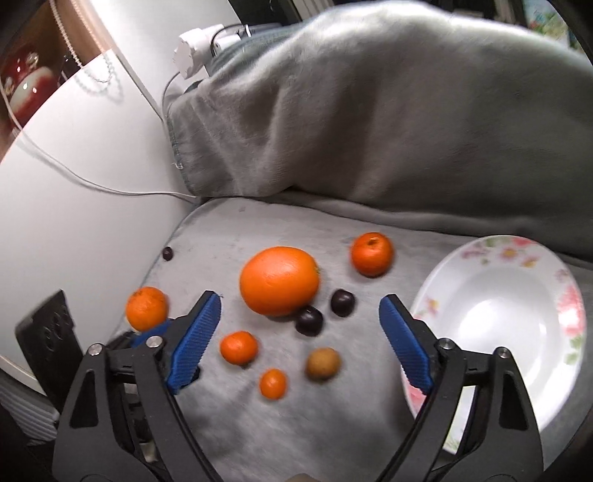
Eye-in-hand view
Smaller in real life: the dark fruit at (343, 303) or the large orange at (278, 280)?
dark fruit
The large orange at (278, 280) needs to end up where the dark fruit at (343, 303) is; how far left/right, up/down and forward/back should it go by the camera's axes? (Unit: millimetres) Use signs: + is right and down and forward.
[54, 22, 2]
